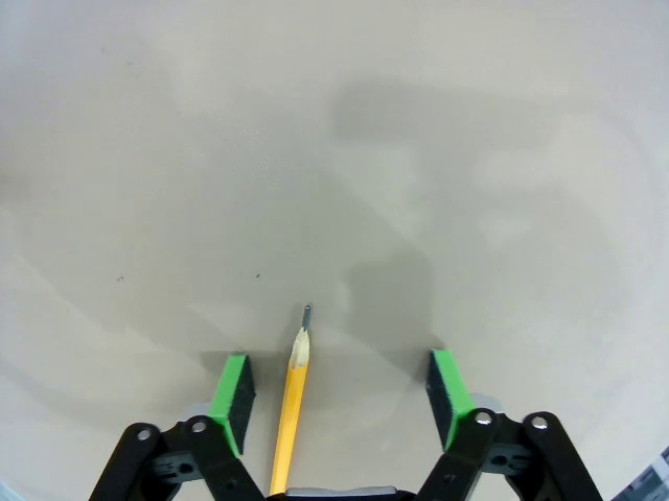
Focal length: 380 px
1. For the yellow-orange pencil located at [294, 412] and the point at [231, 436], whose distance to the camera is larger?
the yellow-orange pencil located at [294, 412]
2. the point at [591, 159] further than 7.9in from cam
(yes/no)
no
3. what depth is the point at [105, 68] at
11.3cm
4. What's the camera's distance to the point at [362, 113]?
12.1cm
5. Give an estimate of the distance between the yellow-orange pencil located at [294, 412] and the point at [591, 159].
16.4cm
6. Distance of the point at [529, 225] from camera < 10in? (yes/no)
yes
